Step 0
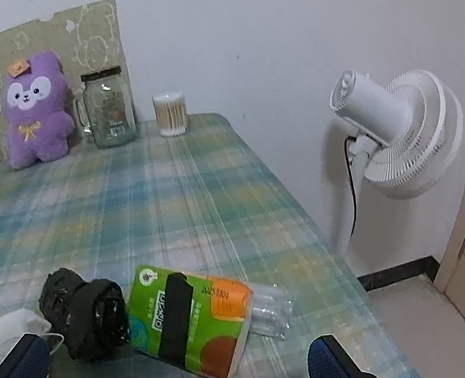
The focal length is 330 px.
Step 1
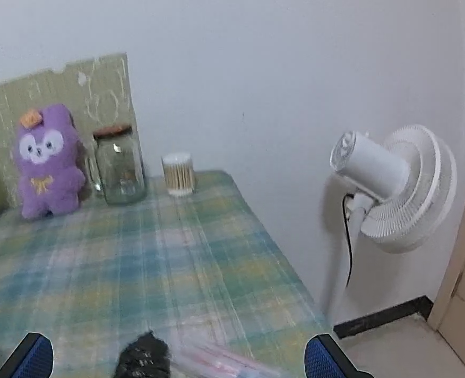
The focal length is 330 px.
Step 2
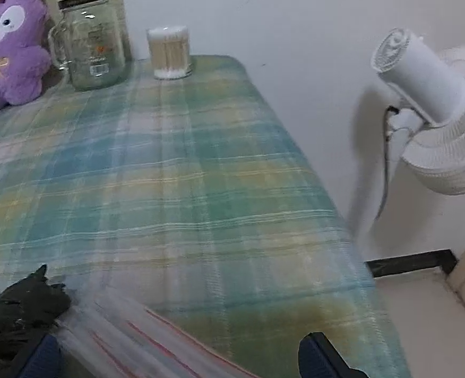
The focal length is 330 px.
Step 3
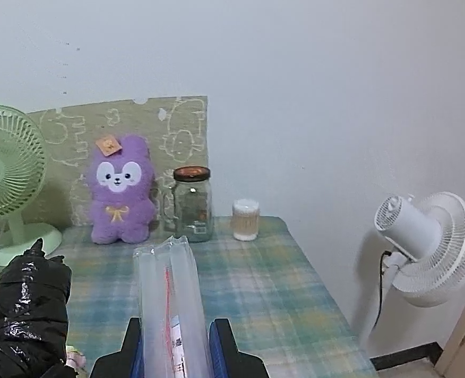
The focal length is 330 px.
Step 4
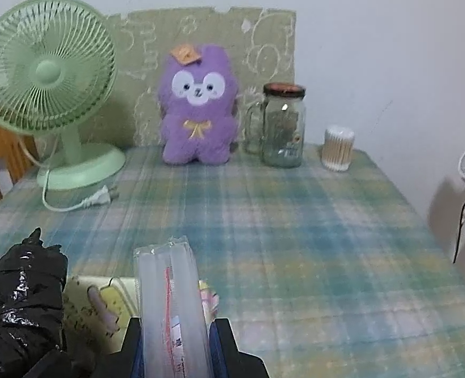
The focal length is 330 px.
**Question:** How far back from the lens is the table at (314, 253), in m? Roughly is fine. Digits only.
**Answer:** 0.38

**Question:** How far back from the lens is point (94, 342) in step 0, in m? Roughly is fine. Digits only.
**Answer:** 0.16

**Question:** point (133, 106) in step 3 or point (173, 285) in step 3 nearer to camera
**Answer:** point (173, 285) in step 3

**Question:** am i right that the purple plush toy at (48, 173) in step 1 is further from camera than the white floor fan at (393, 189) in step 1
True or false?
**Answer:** false

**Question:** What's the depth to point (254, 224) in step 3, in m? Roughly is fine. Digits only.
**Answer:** 0.66

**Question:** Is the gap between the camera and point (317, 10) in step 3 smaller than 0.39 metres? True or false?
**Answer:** false

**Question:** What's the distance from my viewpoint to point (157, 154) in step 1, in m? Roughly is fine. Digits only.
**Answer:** 0.69

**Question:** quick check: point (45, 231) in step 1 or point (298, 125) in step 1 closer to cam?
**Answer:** point (45, 231) in step 1

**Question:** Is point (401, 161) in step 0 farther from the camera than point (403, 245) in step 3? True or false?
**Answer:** false

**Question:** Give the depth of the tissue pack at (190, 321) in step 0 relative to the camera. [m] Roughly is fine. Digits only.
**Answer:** 0.17

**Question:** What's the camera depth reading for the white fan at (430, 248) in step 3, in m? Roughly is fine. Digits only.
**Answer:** 0.66

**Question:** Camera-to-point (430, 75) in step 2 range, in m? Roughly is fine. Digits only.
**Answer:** 0.41

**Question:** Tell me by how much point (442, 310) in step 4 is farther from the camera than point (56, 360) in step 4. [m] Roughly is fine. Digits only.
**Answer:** 0.20

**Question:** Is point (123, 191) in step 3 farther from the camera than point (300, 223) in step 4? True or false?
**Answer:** true

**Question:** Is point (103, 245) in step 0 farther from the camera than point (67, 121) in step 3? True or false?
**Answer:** false

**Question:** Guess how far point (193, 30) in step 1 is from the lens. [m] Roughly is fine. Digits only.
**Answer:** 0.62

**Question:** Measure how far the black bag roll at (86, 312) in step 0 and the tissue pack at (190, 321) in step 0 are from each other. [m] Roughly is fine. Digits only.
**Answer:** 0.06

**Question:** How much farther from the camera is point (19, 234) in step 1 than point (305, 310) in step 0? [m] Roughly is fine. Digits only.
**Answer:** 0.28

